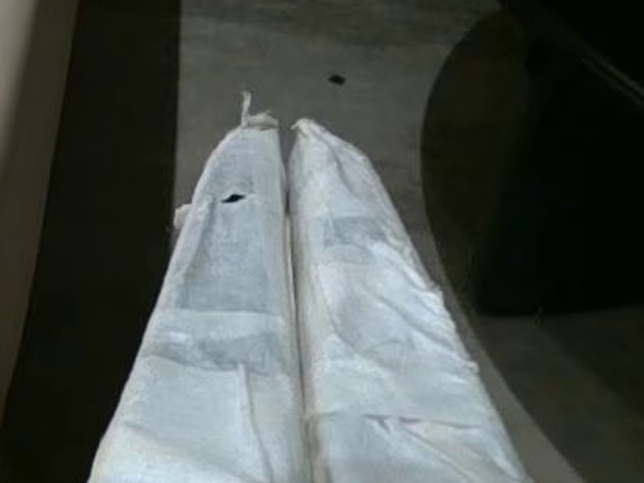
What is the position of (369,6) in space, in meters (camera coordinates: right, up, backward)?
(0.058, 0.308, -1.328)

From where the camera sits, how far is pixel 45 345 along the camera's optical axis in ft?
2.85

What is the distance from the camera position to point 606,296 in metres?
1.02

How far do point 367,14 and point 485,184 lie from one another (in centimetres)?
31.4

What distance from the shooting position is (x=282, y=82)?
1186 millimetres

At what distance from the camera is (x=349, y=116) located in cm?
116.6

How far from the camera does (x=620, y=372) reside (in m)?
1.00

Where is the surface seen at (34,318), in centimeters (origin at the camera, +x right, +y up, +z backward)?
(-26.2, -7.0, -88.7)

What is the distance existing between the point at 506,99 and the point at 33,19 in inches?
31.52

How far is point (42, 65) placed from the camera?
585mm

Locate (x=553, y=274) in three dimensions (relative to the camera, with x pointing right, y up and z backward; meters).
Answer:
(0.207, -0.030, -0.955)

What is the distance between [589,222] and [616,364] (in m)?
0.18

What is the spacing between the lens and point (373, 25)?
4.259 ft

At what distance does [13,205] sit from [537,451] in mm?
566

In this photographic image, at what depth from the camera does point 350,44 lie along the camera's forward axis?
1.26 m

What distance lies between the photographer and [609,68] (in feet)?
1.85

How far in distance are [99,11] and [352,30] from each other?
0.32m
